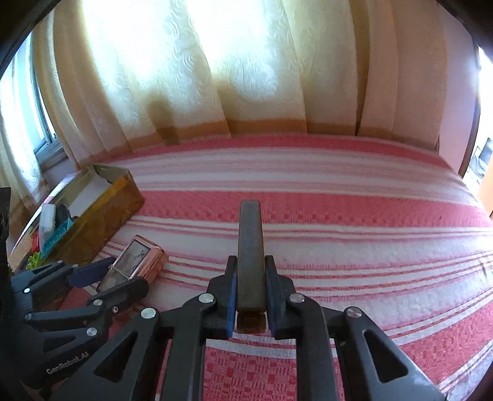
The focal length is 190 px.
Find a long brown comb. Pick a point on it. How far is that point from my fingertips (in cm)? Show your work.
Where the fingertips would meet: at (250, 264), depth ≈ 12.9 cm
Long brown comb: at (251, 256), depth ≈ 10.9 cm
Ahead = object depth - fingertip depth = 10.9 - 12.9 = -2.0 cm
Right of the fingertips ≈ 0.1 cm
Down from the fingertips ≈ -1.1 cm
Straight-line distance = √(ahead² + right² + down²) = √((-2.0)² + 0.1² + (-1.1)²) = 2.3 cm
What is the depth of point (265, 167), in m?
0.261
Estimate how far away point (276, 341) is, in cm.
10.7
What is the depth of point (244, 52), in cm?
23.1
